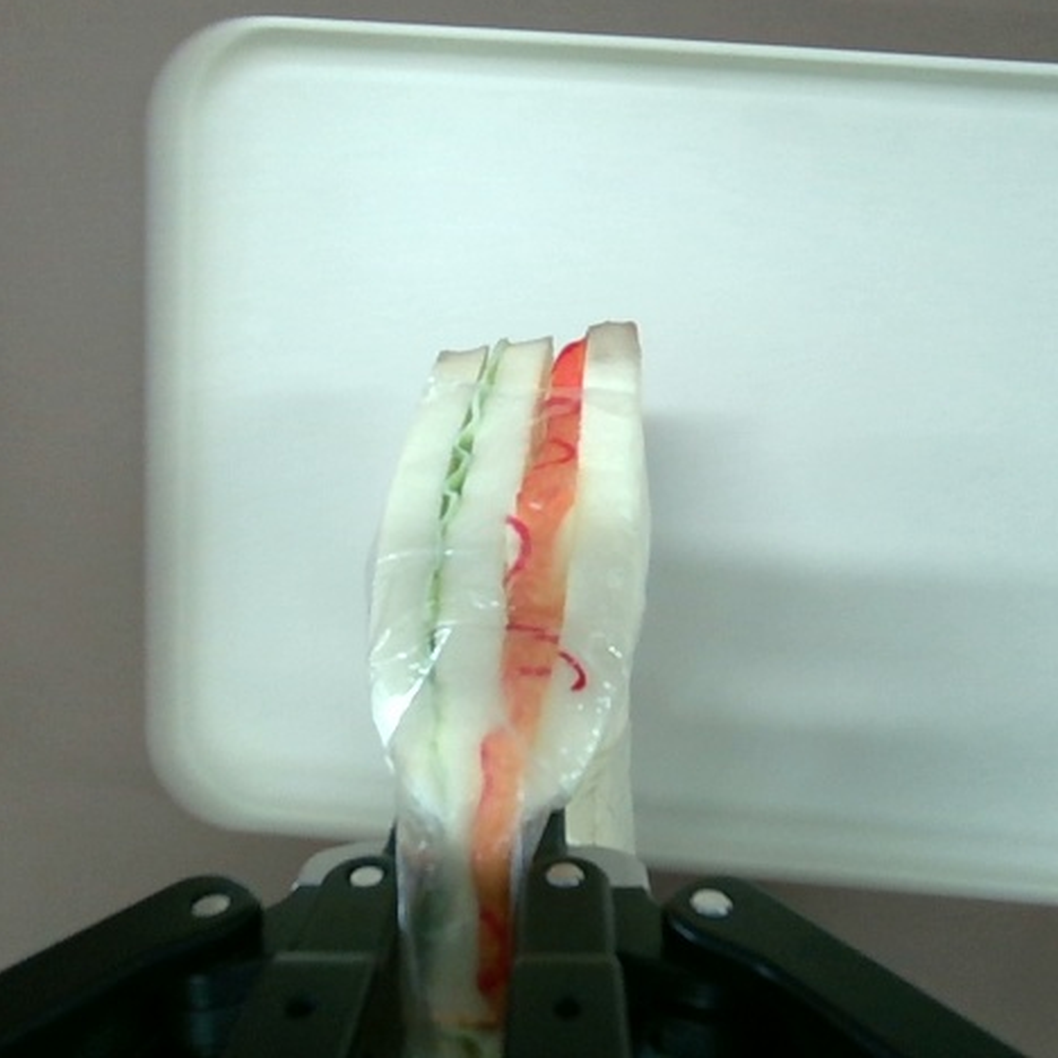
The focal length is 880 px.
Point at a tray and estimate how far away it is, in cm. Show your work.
Pixel: (959, 426)
Opposite edges: (686, 865), (736, 46)
Span in pixels = √((736 − 686)² + (865 − 46)²) = 821 px
True span ≈ 27.3 cm
Depth = focal length × true span / span in pixels = 880 × 27.3 / 821 = 29.3 cm
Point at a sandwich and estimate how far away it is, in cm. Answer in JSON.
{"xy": [514, 627], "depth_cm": 13.6}
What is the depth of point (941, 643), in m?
0.295
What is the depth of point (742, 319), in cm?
28.3
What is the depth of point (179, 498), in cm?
30.2
